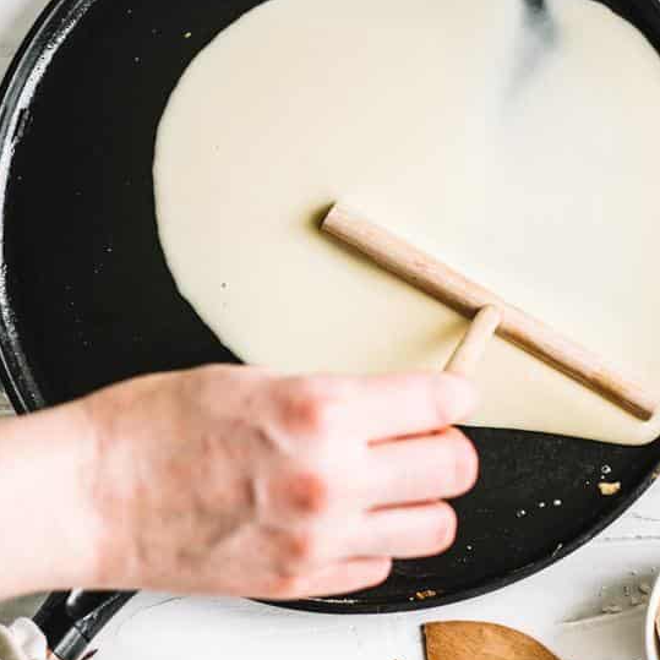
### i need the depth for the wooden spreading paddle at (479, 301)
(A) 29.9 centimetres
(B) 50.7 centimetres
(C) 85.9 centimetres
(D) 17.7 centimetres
(C)

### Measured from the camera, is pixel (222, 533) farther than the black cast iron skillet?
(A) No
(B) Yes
(A)

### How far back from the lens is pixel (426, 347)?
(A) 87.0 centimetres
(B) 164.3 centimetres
(A)

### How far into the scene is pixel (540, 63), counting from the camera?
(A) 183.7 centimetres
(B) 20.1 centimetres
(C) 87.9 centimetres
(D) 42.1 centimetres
(C)

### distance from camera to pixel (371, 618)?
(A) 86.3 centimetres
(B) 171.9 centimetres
(A)

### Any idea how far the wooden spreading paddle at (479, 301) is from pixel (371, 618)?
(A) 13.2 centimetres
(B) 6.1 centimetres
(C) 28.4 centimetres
(A)

